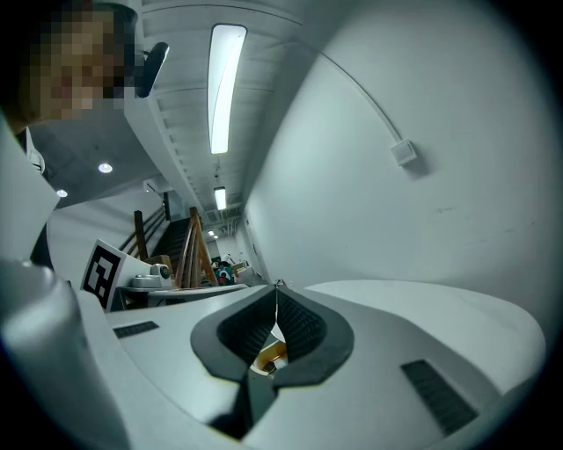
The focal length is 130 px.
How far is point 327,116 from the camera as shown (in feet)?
2.287

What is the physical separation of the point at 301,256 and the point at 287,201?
2.120 ft

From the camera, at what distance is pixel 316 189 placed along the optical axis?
1016 mm

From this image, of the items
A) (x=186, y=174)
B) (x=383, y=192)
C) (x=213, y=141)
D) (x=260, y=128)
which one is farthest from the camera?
(x=186, y=174)

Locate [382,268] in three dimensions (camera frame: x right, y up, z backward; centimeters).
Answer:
(60.5, -26.8, -64.8)

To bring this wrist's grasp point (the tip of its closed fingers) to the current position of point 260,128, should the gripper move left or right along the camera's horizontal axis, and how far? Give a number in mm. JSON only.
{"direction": "left", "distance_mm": 240}

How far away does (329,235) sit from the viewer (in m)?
1.015

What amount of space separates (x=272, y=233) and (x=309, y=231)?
1001mm

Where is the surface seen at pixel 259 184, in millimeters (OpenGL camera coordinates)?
(-314, 633, -2106)

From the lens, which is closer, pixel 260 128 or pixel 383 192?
pixel 383 192

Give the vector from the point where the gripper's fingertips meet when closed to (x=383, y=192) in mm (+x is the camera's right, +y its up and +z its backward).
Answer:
(530, 209, -457)

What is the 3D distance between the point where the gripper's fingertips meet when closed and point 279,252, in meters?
2.059

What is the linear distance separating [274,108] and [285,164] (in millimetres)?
643

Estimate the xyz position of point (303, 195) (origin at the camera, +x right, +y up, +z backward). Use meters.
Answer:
(0.222, 0.248, -1.177)

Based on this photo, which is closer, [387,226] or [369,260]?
[387,226]

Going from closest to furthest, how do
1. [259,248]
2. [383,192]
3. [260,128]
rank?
[383,192]
[260,128]
[259,248]

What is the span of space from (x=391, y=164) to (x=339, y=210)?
0.432 meters

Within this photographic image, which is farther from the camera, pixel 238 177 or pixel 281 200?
pixel 238 177

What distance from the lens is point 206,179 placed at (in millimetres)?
2307

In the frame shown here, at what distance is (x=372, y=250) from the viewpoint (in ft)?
2.269

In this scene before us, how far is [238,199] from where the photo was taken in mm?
3602

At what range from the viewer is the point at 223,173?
2.341 meters

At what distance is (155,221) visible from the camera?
121.90 inches

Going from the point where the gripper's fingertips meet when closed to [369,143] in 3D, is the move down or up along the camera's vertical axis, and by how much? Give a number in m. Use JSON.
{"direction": "up", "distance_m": 0.459}

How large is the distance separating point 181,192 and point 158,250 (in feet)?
6.104

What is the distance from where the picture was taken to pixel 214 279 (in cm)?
264.6

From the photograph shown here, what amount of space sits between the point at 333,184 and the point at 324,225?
13.54 inches
